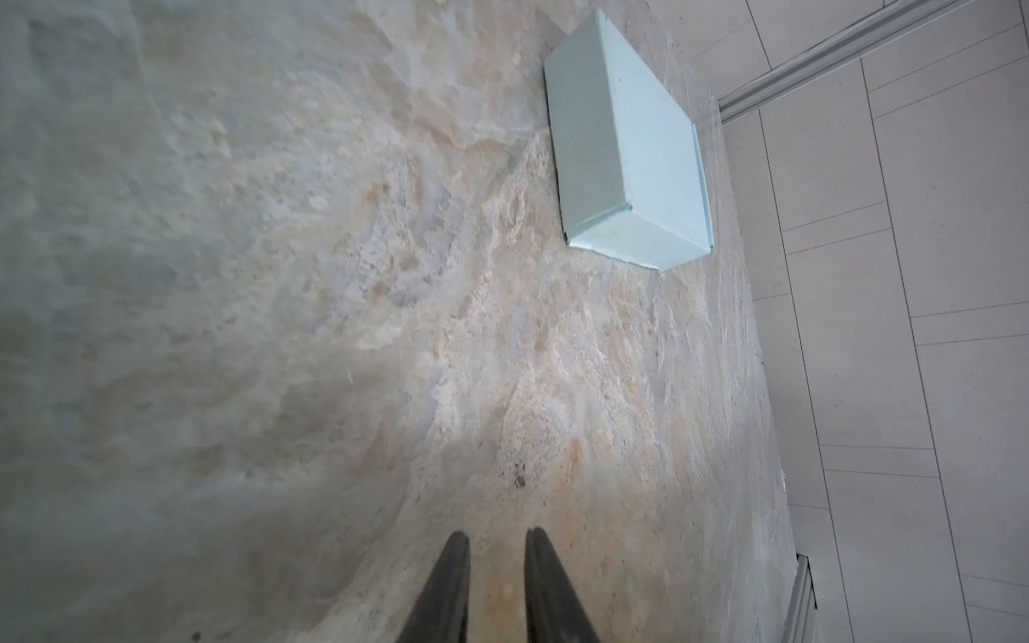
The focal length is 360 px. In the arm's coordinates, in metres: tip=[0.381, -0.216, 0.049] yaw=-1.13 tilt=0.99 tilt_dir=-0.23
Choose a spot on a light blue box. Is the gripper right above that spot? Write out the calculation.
Light blue box: pixel (627, 148)
Going straight down, the gripper lands at: (408, 524)
Offset right in the image ≈ 0.095 m
Offset up in the image ≈ 0.169 m
Image right, in the arm's axes = (cos(yaw), sin(yaw)) = (cos(-1.13), sin(-1.13)) = (0.427, -0.904)
Image up, in the arm's axes = (-sin(yaw), cos(yaw)) = (0.904, 0.427)
Move = offset right × image right + offset up × image up = 0.095 × (0.427, -0.904) + 0.169 × (0.904, 0.427) = (0.193, -0.014) m
Goal = tip + move = (0.381, -0.216) + (0.193, -0.014) = (0.574, -0.230) m
Length of the move = √(0.193² + (-0.014)²) = 0.194 m
Lined up (within 0.02 m)? 0.194 ≥ 0.02, so no
